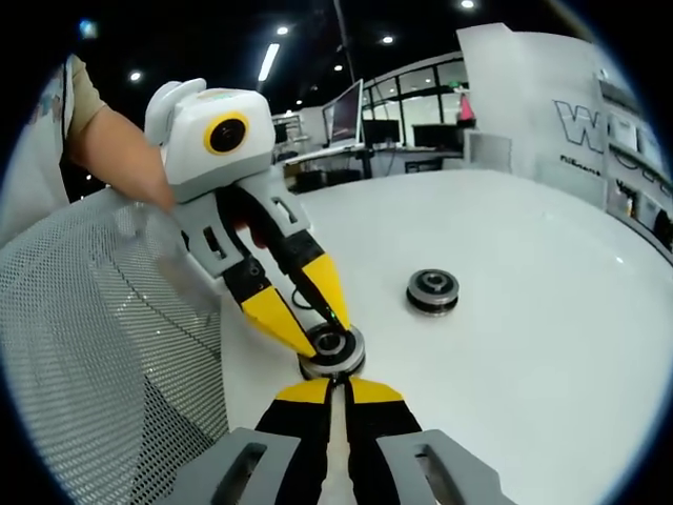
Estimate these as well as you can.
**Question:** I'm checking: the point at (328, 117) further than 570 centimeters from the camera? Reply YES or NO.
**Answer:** NO

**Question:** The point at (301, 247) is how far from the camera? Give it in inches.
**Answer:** 5.3

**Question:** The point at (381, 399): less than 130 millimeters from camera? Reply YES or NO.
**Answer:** YES

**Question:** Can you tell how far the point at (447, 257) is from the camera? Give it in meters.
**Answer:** 0.223

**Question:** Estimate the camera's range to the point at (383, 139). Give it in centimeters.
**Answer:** 229.1

